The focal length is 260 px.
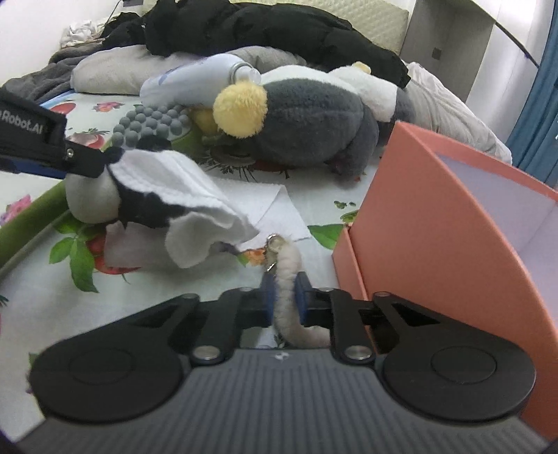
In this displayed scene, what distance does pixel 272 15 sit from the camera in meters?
0.389

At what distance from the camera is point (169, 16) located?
37.5 centimetres

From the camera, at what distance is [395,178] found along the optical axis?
0.447 ft

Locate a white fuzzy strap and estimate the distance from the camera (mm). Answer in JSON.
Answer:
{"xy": [288, 278], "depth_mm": 137}

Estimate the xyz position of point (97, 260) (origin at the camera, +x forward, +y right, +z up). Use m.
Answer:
(0.157, -0.141, -0.034)

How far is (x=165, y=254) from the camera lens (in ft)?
0.555

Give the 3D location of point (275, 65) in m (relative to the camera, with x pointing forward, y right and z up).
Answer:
(0.400, -0.014, 0.263)

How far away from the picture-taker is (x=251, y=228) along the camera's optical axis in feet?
0.525

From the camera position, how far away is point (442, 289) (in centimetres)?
9.0

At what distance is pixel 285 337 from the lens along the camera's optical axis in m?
0.131

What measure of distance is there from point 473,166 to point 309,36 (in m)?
0.375

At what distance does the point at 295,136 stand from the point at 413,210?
13.4 centimetres

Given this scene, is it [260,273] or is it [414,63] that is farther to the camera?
[414,63]

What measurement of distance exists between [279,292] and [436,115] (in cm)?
58.0

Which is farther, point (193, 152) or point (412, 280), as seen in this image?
point (193, 152)

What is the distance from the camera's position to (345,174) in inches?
11.40

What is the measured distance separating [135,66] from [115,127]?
0.301m

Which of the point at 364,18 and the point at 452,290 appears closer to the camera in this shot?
the point at 452,290
